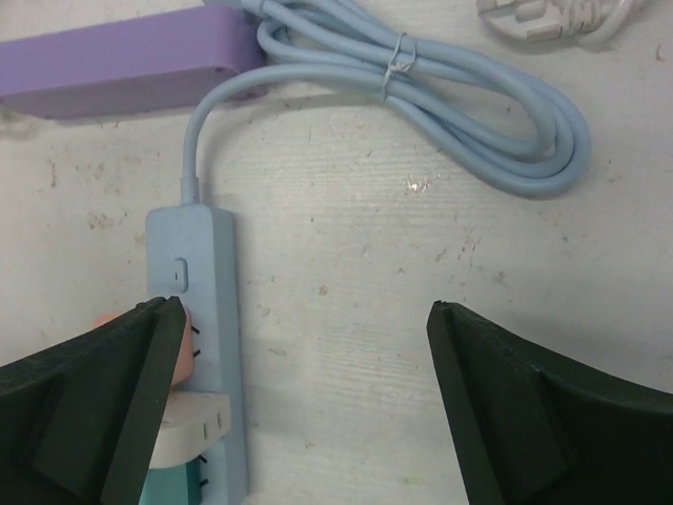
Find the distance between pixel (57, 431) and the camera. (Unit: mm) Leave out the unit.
76
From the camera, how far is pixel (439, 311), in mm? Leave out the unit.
143
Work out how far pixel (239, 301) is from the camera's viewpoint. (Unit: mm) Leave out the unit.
266
